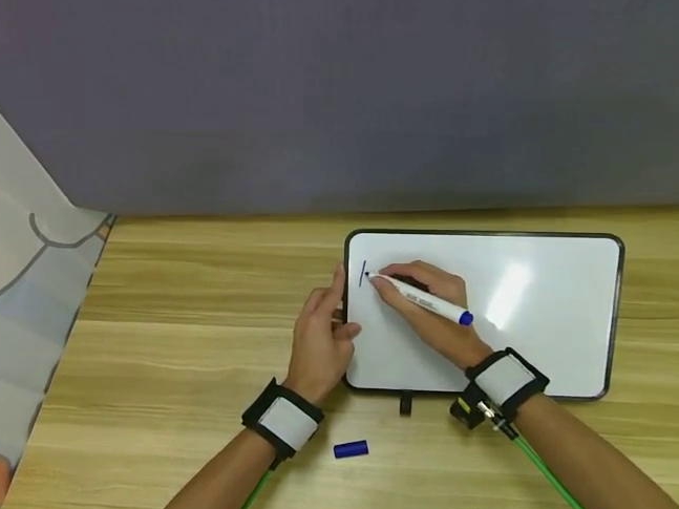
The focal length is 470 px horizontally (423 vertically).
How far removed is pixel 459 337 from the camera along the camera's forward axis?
473mm

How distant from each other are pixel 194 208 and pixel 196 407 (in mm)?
306

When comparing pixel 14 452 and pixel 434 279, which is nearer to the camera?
pixel 434 279

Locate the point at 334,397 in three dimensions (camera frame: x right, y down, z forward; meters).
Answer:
(-0.006, 0.183, 0.555)

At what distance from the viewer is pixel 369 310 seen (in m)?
0.542

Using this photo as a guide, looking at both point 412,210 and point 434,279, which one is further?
point 412,210

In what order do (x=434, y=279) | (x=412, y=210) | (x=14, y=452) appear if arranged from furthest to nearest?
(x=412, y=210) → (x=14, y=452) → (x=434, y=279)

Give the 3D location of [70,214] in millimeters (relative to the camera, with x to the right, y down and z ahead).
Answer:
(-354, -58, 611)

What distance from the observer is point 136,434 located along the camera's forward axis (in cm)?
55.3

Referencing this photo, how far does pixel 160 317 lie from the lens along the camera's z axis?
0.629 meters

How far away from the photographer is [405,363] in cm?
54.8

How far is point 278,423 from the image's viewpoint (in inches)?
17.03

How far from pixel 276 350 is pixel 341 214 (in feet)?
0.766

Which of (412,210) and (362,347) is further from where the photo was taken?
(412,210)

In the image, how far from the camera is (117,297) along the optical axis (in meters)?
0.649

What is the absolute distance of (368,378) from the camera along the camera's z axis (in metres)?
0.547

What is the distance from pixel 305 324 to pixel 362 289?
90 mm

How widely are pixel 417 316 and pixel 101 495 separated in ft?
1.342

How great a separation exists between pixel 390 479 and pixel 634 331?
36.4cm

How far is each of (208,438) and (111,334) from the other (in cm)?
20.3

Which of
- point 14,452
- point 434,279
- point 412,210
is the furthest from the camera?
point 412,210

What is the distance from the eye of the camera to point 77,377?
586 millimetres

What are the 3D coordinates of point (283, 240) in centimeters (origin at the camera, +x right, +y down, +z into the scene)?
(-8.0, -2.3, 68.0)
